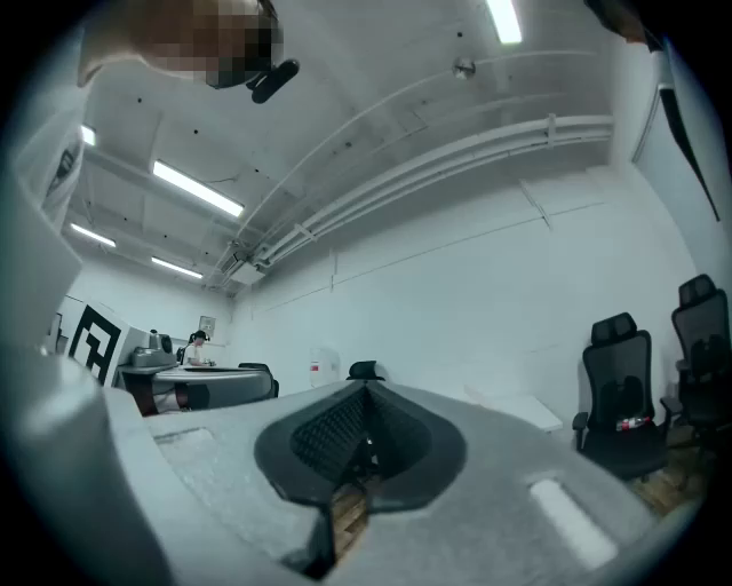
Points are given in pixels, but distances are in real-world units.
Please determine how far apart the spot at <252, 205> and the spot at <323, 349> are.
2781 millimetres
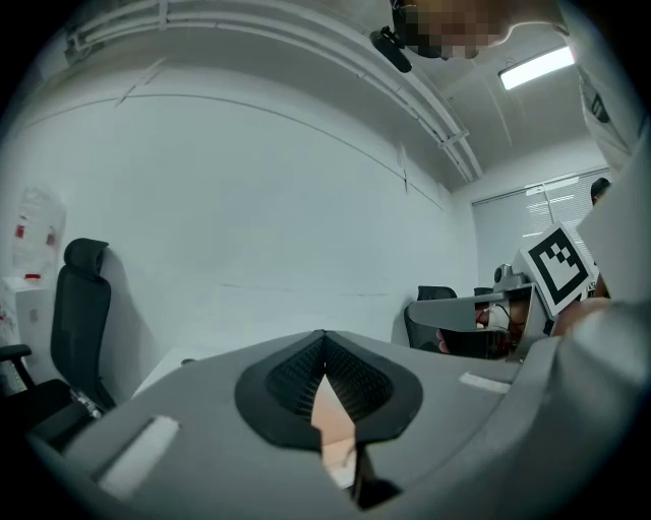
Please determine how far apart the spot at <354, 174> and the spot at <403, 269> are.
821 millimetres
